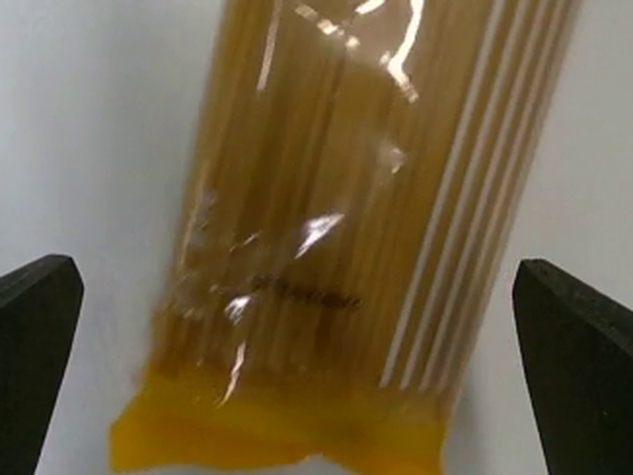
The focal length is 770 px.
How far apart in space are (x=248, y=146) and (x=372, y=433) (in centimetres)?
7.8

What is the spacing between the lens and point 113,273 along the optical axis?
19.6cm

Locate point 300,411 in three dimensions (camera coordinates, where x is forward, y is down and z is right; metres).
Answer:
(0.188, 0.042, -0.004)

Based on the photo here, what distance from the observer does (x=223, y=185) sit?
0.573 ft

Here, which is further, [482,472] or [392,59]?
[482,472]

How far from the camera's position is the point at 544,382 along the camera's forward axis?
5.27 inches

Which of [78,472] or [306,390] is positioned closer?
[306,390]

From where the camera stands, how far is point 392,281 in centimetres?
18.0

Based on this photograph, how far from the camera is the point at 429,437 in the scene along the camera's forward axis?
20.2 cm

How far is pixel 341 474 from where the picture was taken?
22.2cm

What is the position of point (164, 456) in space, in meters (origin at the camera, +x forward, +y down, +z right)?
(0.191, 0.053, -0.037)

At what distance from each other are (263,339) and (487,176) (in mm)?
65

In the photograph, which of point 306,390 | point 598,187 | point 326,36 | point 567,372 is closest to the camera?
point 567,372

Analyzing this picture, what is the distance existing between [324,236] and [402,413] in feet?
0.171

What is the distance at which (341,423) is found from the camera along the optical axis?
191 mm

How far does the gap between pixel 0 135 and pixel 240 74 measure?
2.43 inches

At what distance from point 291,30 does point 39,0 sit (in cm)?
6.1

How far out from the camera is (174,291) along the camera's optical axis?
0.610 ft

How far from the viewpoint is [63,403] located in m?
0.204

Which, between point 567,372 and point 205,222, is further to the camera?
point 205,222

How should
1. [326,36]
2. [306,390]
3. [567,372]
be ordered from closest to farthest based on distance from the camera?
[567,372]
[326,36]
[306,390]

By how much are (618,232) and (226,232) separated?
0.112 metres

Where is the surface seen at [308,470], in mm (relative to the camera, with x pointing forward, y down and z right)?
(220, 65, -2)
